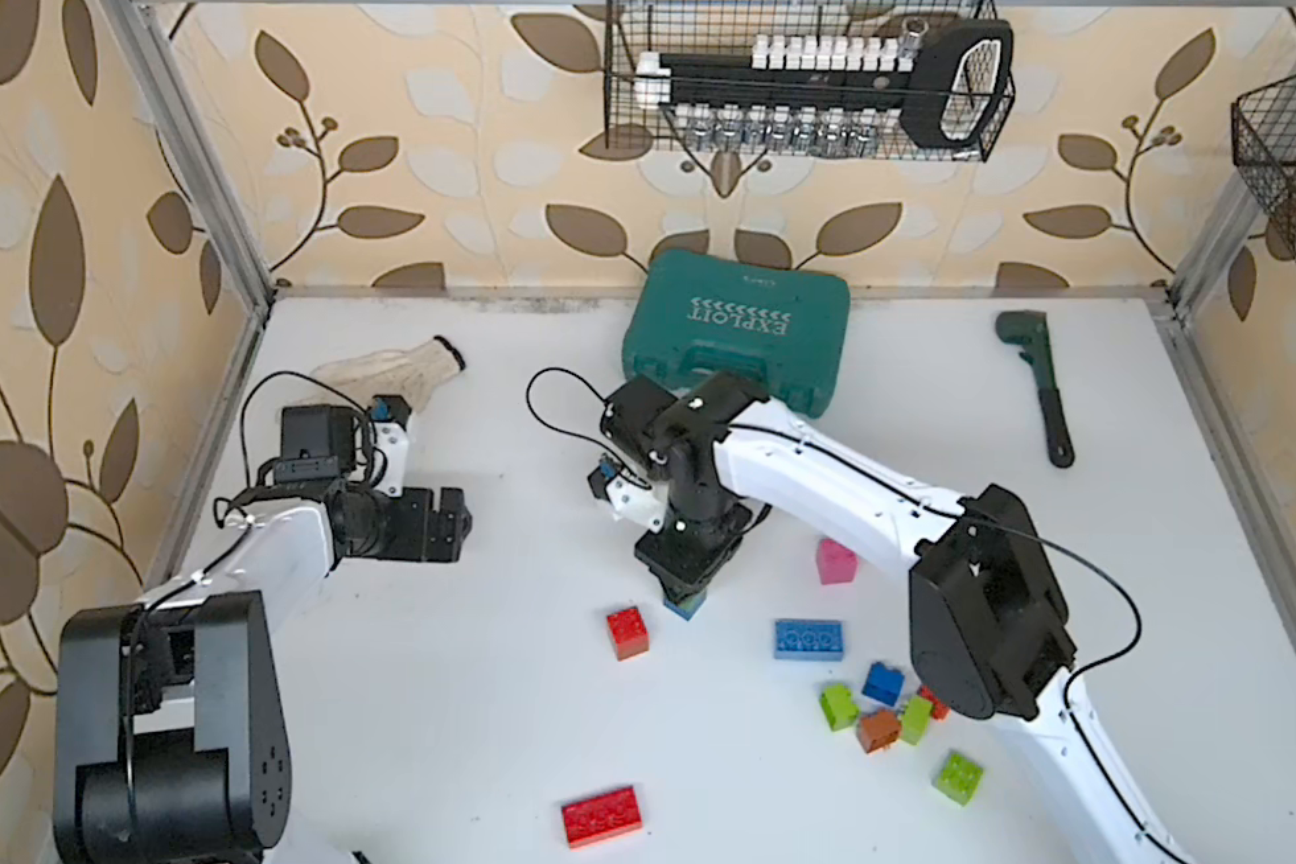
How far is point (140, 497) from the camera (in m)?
0.989
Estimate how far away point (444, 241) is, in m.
1.202
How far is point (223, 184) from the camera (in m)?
1.137
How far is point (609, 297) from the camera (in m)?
1.222
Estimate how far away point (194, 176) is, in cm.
110.1
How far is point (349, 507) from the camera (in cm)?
71.4
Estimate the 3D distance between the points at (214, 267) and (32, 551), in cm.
46.0
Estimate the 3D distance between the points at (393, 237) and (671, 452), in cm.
63.0
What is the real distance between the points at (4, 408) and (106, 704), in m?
0.462
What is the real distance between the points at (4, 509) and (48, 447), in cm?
7.7
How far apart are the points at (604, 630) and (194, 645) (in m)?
0.494
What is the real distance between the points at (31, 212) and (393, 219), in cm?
40.9
